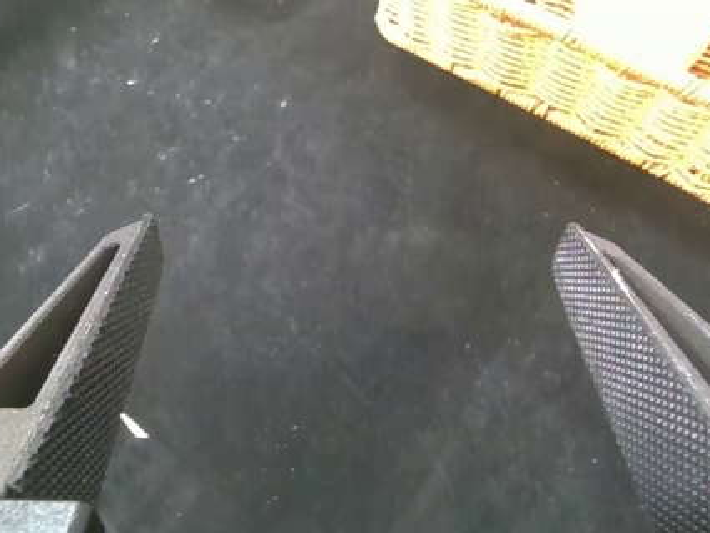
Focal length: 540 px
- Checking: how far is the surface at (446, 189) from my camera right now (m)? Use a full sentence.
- Along the camera's viewing axis, the surface at (446, 189) is 0.305 meters out.
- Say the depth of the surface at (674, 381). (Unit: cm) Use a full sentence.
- The camera is separated from the surface at (674, 381) by 8.9 centimeters.
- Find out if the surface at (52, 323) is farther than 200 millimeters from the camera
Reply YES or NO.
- NO
